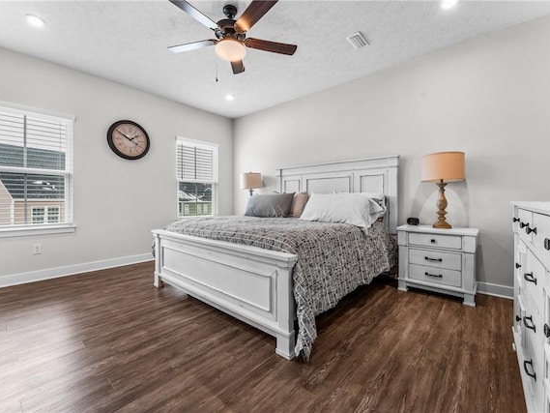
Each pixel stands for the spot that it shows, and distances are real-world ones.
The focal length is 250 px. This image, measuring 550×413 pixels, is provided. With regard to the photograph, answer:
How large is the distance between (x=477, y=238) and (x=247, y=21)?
296 centimetres

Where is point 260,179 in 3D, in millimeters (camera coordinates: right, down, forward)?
(-257, -486, 4493)

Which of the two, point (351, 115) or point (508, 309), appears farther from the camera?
point (351, 115)

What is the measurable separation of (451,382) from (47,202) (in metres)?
4.35

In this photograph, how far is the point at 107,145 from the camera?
3.58 m

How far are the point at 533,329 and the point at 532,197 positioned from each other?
1.90 m

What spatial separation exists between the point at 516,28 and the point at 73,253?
18.3ft

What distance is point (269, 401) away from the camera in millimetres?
1241

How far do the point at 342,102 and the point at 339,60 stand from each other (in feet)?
2.27

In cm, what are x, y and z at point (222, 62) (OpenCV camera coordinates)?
(-64, -177, 308)

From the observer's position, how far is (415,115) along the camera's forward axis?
119 inches

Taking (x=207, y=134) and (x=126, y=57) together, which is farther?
(x=207, y=134)

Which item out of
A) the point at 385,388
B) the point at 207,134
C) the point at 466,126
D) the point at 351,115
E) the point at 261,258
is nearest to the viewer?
the point at 385,388

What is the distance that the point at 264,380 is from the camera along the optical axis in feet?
4.54

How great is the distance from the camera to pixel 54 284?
9.45 feet

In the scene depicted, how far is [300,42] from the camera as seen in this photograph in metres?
2.68

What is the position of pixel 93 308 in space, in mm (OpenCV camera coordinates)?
(-1650, 921, 2288)

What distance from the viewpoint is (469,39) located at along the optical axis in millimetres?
2654

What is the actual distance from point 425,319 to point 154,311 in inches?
90.4

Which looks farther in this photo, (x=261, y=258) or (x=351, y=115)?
(x=351, y=115)

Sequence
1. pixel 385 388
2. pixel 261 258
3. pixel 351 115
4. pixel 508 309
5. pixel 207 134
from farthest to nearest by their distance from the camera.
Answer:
pixel 207 134 → pixel 351 115 → pixel 508 309 → pixel 261 258 → pixel 385 388

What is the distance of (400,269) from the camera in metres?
2.68

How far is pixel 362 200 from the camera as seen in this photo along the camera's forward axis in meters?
2.68
